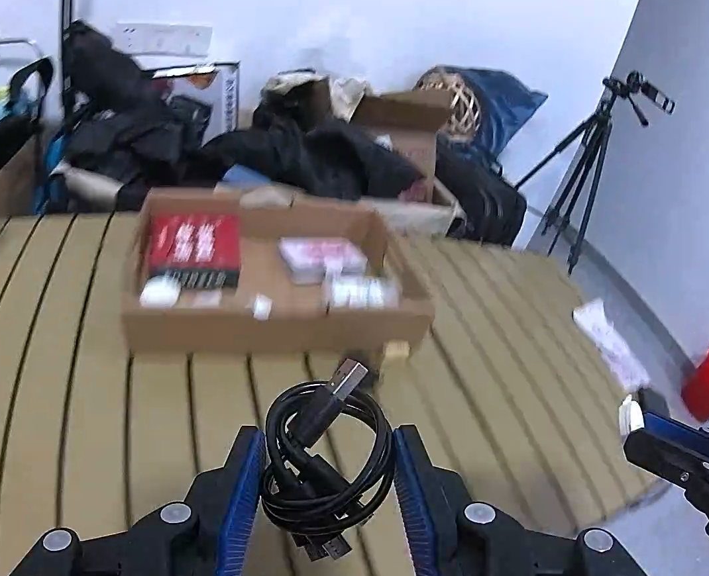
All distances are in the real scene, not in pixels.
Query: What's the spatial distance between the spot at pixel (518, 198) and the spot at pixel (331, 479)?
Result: 102.6 centimetres
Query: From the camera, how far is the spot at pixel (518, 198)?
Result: 99.1 centimetres
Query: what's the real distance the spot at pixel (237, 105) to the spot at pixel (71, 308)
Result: 71.4 centimetres
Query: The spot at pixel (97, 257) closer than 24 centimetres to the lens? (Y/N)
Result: N
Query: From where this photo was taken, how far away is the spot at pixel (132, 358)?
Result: 34.1 centimetres
